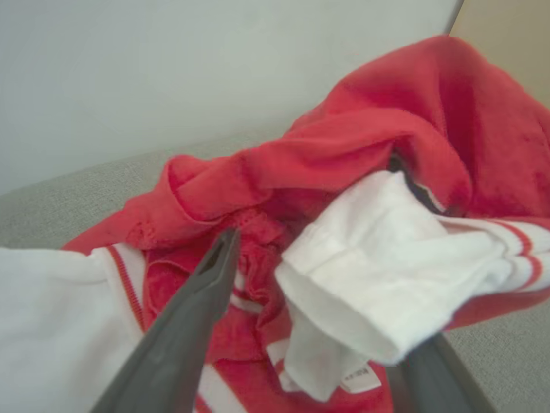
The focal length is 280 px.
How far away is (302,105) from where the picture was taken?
0.685 metres

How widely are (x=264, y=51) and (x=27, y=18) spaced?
346mm

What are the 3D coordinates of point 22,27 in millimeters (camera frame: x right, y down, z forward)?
(-287, -204, 337)

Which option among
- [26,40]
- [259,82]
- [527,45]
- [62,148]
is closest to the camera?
[26,40]

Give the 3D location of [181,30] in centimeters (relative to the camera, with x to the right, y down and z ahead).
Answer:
(-13.9, -26.5, 44.7)

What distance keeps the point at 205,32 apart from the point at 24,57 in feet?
0.795

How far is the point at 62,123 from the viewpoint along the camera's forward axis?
0.421 m

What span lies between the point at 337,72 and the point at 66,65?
1.747 ft

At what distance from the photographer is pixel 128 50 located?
1.383 ft

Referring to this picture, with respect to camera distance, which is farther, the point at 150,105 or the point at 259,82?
the point at 259,82

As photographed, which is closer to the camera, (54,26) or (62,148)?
(54,26)

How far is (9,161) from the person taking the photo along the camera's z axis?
0.404m

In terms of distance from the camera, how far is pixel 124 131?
48.6 centimetres

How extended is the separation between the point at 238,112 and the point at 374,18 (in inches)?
15.67

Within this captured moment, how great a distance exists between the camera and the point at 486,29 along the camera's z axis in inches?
30.21

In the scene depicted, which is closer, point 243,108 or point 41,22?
point 41,22

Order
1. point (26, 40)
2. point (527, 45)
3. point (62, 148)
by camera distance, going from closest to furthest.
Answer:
point (26, 40) → point (62, 148) → point (527, 45)

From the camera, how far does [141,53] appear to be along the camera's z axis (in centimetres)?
43.4

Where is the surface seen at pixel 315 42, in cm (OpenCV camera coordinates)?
(8.7, -34.6, 60.2)

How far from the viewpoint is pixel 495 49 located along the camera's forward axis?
761mm

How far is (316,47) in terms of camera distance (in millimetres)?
610

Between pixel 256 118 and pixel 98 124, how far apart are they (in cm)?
29.6

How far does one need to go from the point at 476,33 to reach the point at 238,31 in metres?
0.756
